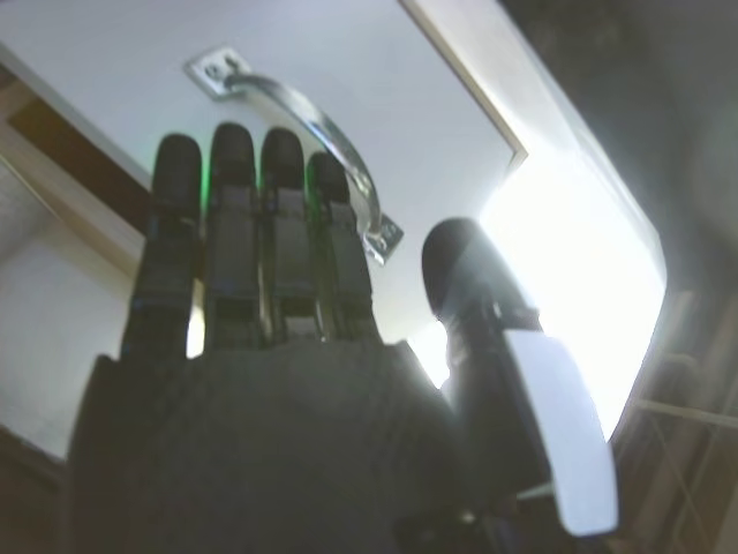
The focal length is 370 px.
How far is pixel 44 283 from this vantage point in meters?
0.339

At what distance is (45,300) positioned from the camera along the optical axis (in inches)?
13.32

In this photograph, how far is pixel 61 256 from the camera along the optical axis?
34.7cm
